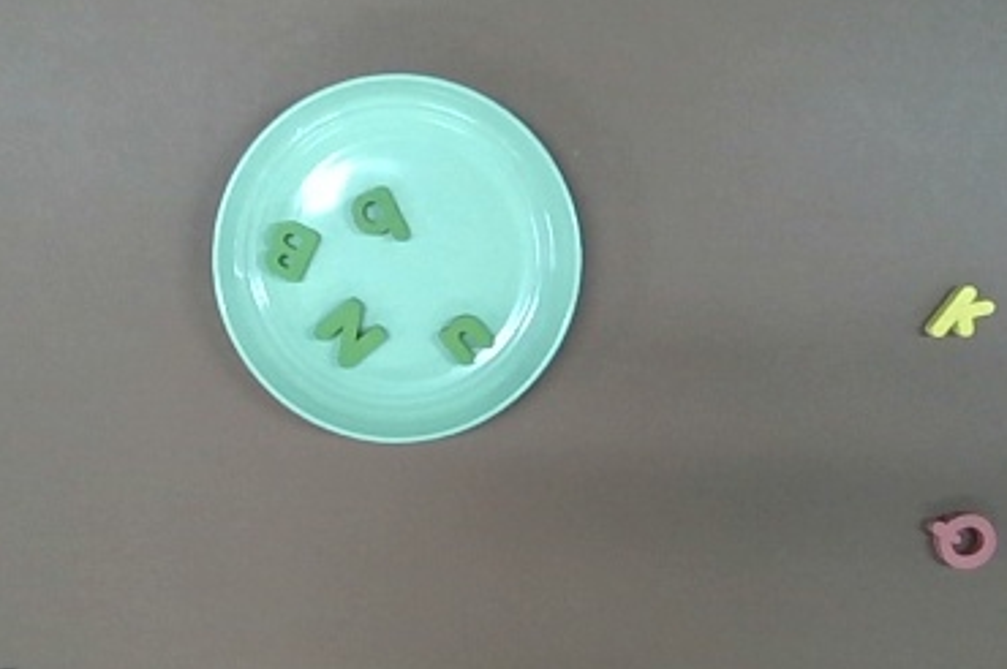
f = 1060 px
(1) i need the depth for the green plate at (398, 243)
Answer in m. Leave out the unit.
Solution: 0.591
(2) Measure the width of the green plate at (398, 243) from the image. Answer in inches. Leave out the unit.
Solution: 7.7
